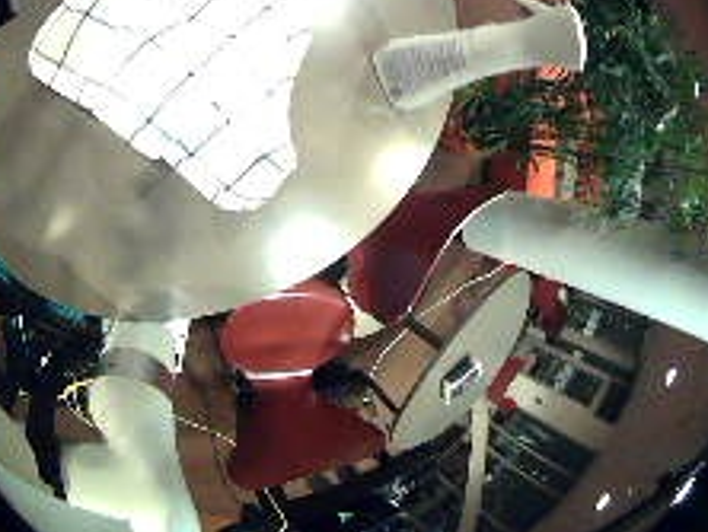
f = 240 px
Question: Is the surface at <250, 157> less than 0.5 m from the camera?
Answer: yes

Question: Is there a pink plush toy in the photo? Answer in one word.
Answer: No

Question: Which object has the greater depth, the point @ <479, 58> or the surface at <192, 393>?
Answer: the surface at <192, 393>

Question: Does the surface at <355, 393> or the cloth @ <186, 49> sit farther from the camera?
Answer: the surface at <355, 393>

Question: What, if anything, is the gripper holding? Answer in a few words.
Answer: Nothing that can be seen

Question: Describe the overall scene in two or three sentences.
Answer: A tilted, wide-angle view shows a pale round table with a white cloth patterned with dark grid lines on it. Red chairs stand on a brown floor beside it, with another pale round table beyond them. Green foliage fills the upper right.

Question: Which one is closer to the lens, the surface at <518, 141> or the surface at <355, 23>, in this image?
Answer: the surface at <355, 23>

